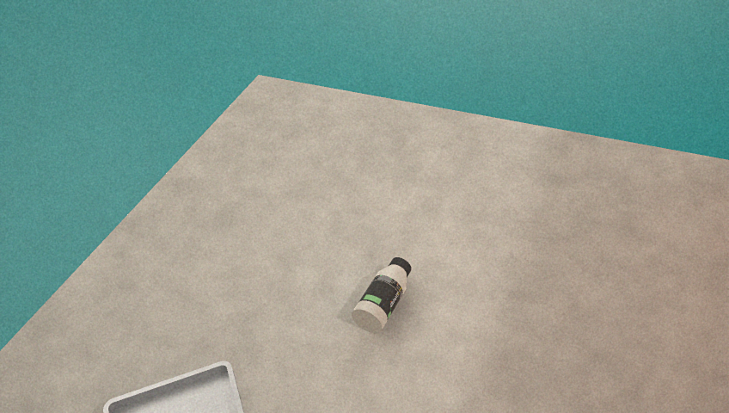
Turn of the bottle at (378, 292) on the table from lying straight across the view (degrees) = 62
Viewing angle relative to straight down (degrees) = 46
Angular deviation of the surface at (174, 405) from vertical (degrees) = 90
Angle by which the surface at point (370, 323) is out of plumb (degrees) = 0
